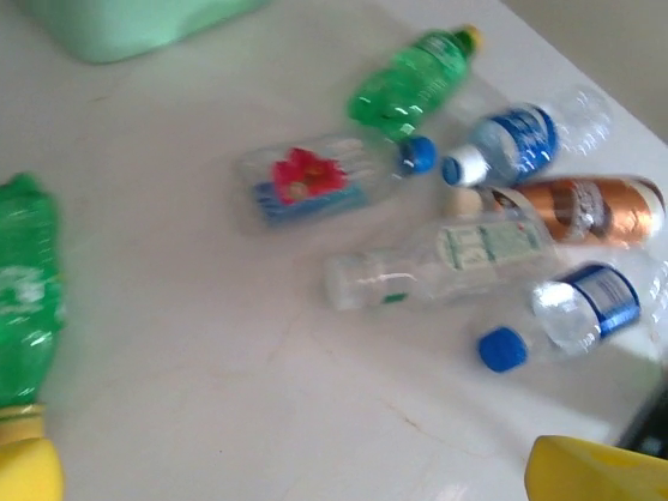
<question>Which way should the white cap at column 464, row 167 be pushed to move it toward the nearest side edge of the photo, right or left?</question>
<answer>right</answer>
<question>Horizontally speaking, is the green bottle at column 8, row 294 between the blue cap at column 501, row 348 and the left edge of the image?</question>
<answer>yes</answer>
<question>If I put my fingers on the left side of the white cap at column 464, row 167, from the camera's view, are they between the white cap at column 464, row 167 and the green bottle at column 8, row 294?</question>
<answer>yes</answer>
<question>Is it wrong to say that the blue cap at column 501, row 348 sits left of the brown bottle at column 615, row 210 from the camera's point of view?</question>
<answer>no</answer>
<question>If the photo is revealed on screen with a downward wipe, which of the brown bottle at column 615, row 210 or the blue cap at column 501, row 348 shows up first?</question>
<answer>the brown bottle</answer>
